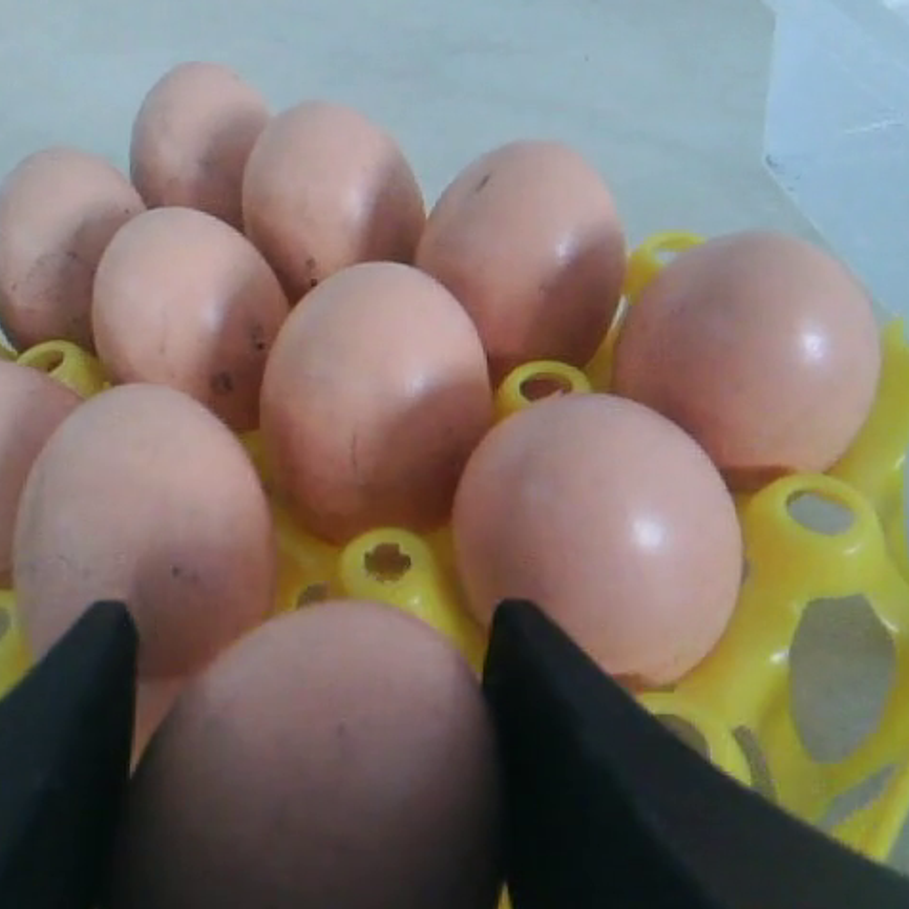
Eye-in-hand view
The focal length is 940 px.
In the gripper's forward direction, the gap from the tips to the tray at pixel (x=354, y=554) measures thirty-five millimetres.
The distance separating the egg at pixel (x=314, y=793) from the fingertips is thirty-one millimetres.
To be in line with the tray at pixel (x=354, y=554), the fingertips should slide seven millimetres right.
